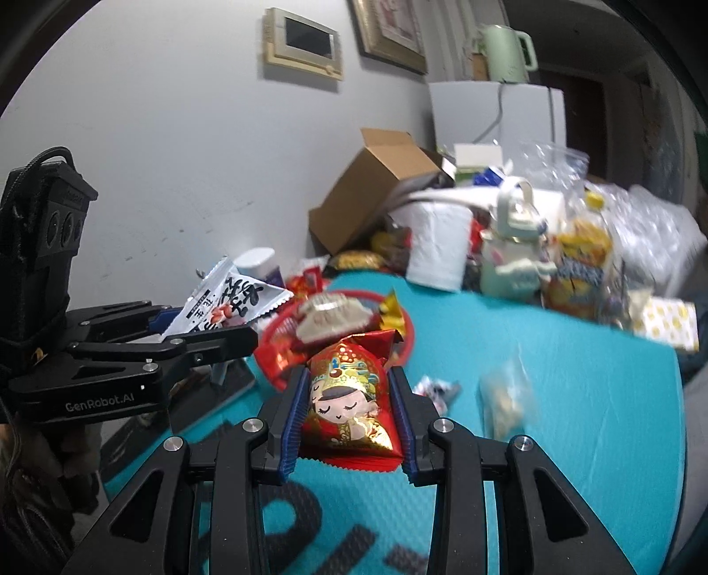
Between the spot at pixel column 500, row 218 and the spot at pixel column 417, row 133, the nearer to the camera turns out to be the spot at pixel column 500, row 218.
From the viewpoint of this photo, the spot at pixel column 238, row 263 is 42.2 cm away.
From the camera's viewpoint, the closer of the spot at pixel column 504, row 463 and the spot at pixel column 277, row 252 is the spot at pixel column 504, row 463.
The spot at pixel column 475, row 162 is at a depth of 55.6 cm.
